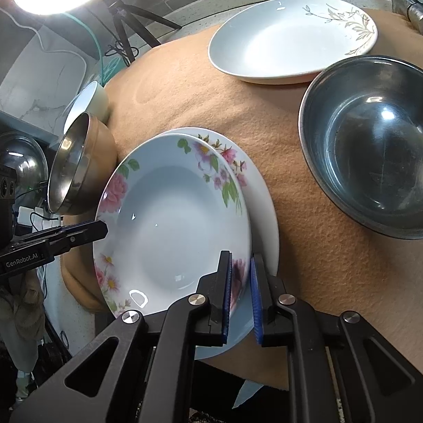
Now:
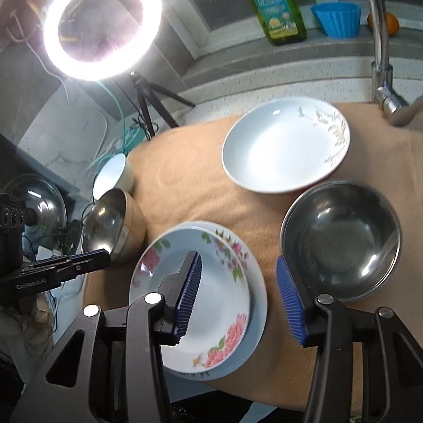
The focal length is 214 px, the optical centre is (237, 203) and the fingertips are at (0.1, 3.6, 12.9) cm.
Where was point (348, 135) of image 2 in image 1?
[373, 27]
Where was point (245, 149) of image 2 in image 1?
[240, 43]
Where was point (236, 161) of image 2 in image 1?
[228, 55]
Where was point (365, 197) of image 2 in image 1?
[415, 83]
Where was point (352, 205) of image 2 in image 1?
[397, 96]
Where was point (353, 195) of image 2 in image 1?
[398, 81]
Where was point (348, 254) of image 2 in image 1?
[397, 160]
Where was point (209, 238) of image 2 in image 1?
[188, 144]
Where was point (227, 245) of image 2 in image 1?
[213, 151]
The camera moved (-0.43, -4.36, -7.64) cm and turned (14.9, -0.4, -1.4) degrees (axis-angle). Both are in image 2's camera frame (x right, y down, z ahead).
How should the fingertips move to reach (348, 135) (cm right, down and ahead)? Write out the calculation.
Same point in image 1: (373, 27)
Lens distortion: too large to triangulate
Depth ~ 22.9 cm
Right of the camera ~ 13.7 cm
Down from the camera ~ -8.4 cm
From the fingertips = (right, down, depth) - fingertips = (13.7, -8.4, 22.9) - (0.1, 3.6, 12.9) = (13.6, -12.0, 10.0) cm
Would closing now pinch that exact spot? no
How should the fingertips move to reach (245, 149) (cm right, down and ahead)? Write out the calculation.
Same point in image 1: (240, 43)
Lens distortion: too large to triangulate
Depth ~ 31.8 cm
Right of the camera ~ 1.3 cm
Down from the camera ~ -8.4 cm
From the fingertips = (right, down, depth) - fingertips = (1.3, -8.4, 31.8) - (0.1, 3.6, 12.9) = (1.2, -12.0, 18.9) cm
Would closing now pinch that exact spot? no
